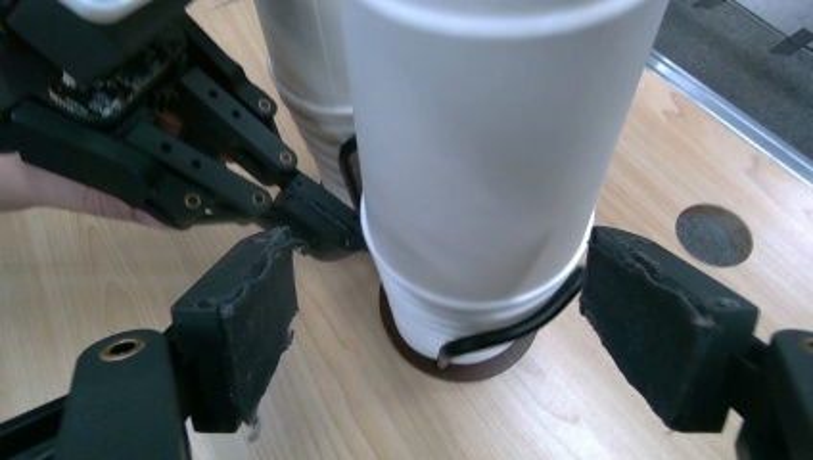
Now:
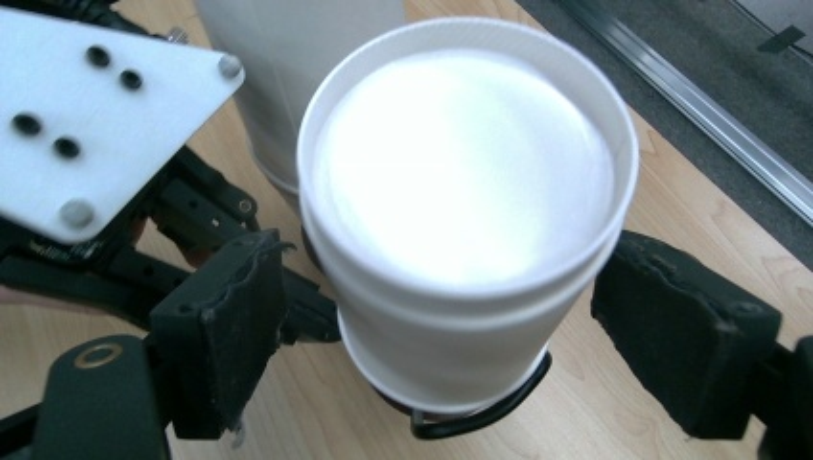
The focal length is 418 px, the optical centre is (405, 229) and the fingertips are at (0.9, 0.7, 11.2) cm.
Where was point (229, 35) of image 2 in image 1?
out of view
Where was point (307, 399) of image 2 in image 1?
[328, 364]
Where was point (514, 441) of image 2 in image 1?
[547, 398]
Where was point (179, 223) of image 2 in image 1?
[200, 118]
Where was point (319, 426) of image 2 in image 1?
[341, 391]
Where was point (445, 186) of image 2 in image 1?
out of view
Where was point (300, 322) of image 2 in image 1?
[320, 224]
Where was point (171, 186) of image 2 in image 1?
[191, 73]
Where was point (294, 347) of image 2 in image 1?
[314, 313]
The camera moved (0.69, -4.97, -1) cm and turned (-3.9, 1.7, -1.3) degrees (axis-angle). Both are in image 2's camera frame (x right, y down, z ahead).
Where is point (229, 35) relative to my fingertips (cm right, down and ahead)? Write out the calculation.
Match in image 1: out of view, so can't triangulate
Depth ≈ 12.8 cm
Right of the camera = (x - centre x) × depth / focal length = (229 - 405) × 12.8 / 418 = -5.4 cm
Down from the camera = (y - centre y) × depth / focal length = (35 - 229) × 12.8 / 418 = -5.9 cm
From the fingertips = (right, down, depth) - fingertips = (-5.4, -5.9, 12.8) - (0.9, 0.7, 11.2) = (-6.3, -6.6, 1.6) cm
Between the fingers? no
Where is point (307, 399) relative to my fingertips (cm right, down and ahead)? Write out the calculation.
Match in image 1: (328, 364)
Lens distortion: small
Without the rotation = (328, 364) rotated by (3.9, -1.7, 1.3) degrees = (314, 332)
Parallax in y = 332 - 399 = -67 px
Pixels from centre = 332 - 229 = 103 px
Depth = (focal length × move down - pixels from centre × move ahead) / parallax = (418 × (-4.97) - 103 × (-1)) / (-67) = (-2077.46 - (-103)) / (-67) = -1974.46 / (-67) = 29.5 cm
Right of the camera = (x - centre x) × depth / focal length = (307 - 405) × 29.5 / 418 = -6.9 cm
Down from the camera = (y - centre y) × depth / focal length = (399 - 229) × 29.5 / 418 = 12.0 cm
From the fingertips = (right, down, depth) - fingertips = (-6.9, 12.0, 29.5) - (0.9, 0.7, 11.2) = (-7.8, 11.3, 18.3) cm
Between the fingers? no
